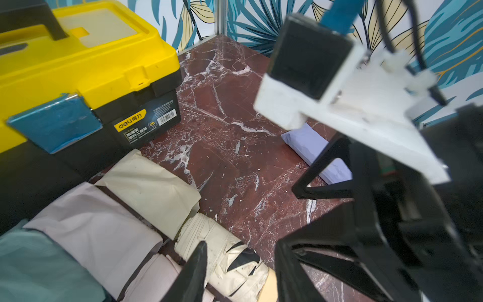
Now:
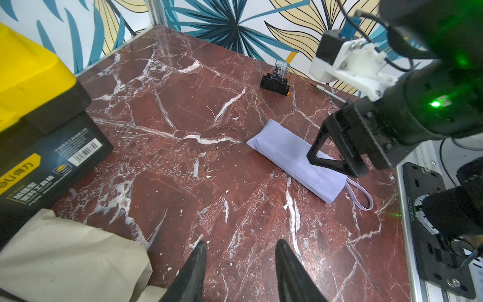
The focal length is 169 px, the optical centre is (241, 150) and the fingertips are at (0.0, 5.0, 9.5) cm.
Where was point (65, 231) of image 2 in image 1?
[148, 165]
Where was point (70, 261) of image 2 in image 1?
[151, 183]
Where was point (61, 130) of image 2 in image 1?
[162, 97]
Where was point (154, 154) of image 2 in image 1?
[208, 130]
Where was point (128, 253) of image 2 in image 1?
[188, 189]
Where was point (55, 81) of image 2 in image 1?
[171, 65]
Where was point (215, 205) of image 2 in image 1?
[249, 176]
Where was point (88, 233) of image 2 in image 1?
[161, 171]
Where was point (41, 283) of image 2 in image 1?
[133, 192]
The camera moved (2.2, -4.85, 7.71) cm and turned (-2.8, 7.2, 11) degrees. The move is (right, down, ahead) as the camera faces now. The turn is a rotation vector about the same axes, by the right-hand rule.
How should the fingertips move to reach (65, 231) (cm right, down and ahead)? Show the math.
In image 1: (148, 165)
Lens distortion: small
Without the rotation = (148, 165) rotated by (2.8, -7.2, -11) degrees = (123, 179)
Parallax in x = 123 − 65 = 58 px
Pixels from centre = 123 − 241 = -118 px
Depth = (focal length × move right − pixels from centre × move ahead) / parallax = (169 × 2.2 − (-118) × 7.71) / 58 = (371.8 − (-909.78)) / 58 = 1281.58 / 58 = 22.1 cm
Right of the camera ≈ -23.1 cm
Down from the camera ≈ 10.0 cm
Offset = (right, down, depth) − fingertips = (-23.1, 10.0, 22.1) − (0.0, 5.0, 9.5) = (-23.1, 5.0, 12.6) cm
Between the fingers? no
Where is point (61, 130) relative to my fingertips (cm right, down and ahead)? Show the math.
In image 1: (162, 97)
Lens distortion: small
Without the rotation = (162, 97) rotated by (2.8, -7.2, -11) degrees = (122, 103)
Parallax in x = 122 − 61 = 61 px
Pixels from centre = 122 − 241 = -119 px
Depth = (focal length × move right − pixels from centre × move ahead) / parallax = (169 × 2.2 − (-119) × 7.71) / 61 = (371.8 − (-917.49)) / 61 = 1289.29 / 61 = 21.1 cm
Right of the camera ≈ -22.5 cm
Down from the camera ≈ -2.3 cm
Offset = (right, down, depth) − fingertips = (-22.5, -2.3, 21.1) − (0.0, 5.0, 9.5) = (-22.5, -7.3, 11.6) cm
Between the fingers? no
